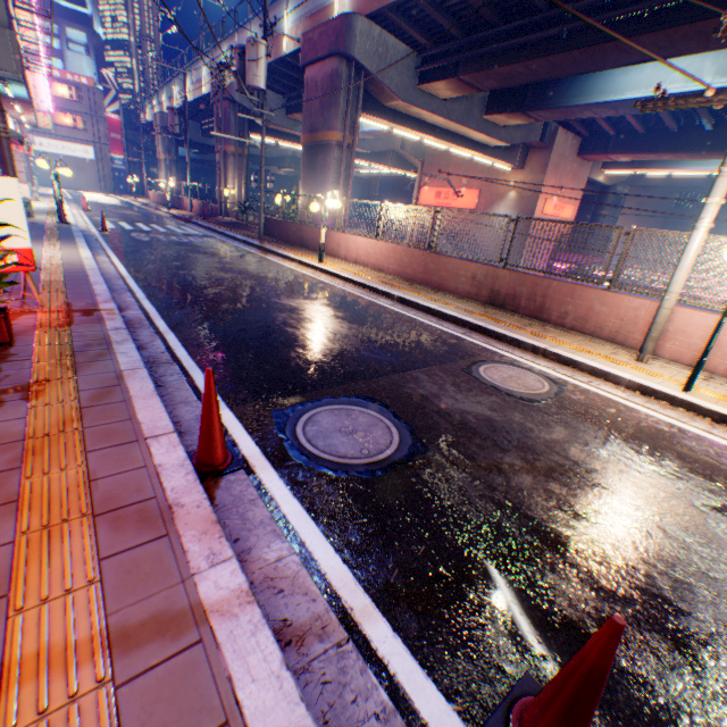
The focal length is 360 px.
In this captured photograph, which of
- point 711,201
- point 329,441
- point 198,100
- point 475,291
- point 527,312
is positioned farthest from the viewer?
point 198,100

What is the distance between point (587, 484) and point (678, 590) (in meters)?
1.04

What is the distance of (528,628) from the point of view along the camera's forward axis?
2.08 metres

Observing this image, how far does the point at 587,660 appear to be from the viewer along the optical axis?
53.1 inches

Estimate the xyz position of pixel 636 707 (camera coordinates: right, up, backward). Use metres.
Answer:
(1.35, -1.70, -1.79)

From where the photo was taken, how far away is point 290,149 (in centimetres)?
4956

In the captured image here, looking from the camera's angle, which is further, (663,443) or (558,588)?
(663,443)

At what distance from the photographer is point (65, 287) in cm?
630

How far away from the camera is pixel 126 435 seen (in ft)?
9.42

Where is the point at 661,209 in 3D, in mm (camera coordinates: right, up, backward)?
(33018, 17043, -40250)

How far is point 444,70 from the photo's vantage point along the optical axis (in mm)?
16328

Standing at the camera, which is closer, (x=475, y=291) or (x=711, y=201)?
(x=711, y=201)

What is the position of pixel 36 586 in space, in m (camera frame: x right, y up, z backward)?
(-1.57, -1.07, -1.75)

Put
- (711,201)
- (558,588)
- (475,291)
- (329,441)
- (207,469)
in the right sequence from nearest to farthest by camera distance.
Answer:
(558,588), (207,469), (329,441), (711,201), (475,291)

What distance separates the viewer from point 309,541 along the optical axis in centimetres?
244

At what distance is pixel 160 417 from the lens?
124 inches

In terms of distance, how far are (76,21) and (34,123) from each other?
212 ft

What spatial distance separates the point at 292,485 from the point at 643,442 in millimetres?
4142

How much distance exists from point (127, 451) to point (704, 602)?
13.5 ft

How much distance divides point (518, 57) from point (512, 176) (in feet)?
50.0

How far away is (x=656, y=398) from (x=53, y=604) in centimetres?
702

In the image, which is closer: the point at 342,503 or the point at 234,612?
the point at 234,612

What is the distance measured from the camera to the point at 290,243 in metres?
17.8
